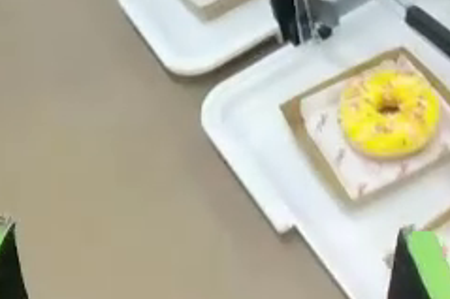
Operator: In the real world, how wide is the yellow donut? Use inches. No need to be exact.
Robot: 4
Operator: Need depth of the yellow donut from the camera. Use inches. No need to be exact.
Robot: 24
